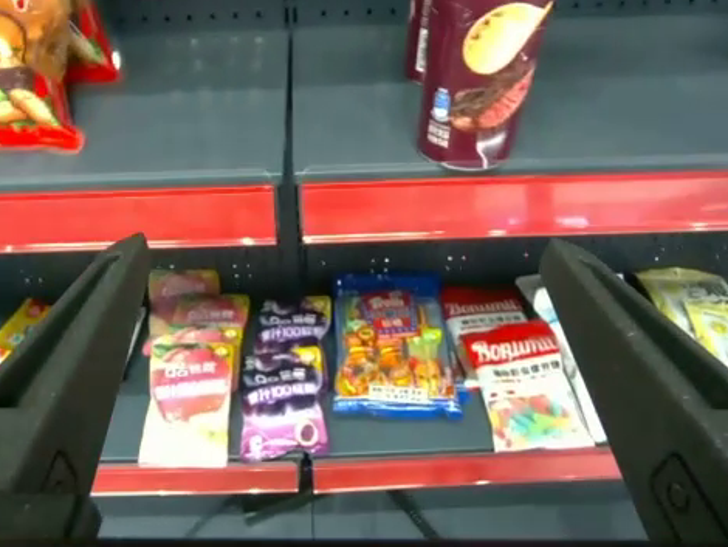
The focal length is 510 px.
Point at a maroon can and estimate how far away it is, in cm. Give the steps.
Location: (485, 20)
Endpoints: (426, 72), (530, 81)
Apparent span = sqrt((530 - 426)^2 + (81 - 72)^2) = 104 px
Real span: about 6.2 cm
Distance = focal length * real span / apparent span = 510 * 6.2 / 104 = 30.4 cm
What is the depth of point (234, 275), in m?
0.789
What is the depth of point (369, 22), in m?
0.536
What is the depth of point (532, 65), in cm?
30.3
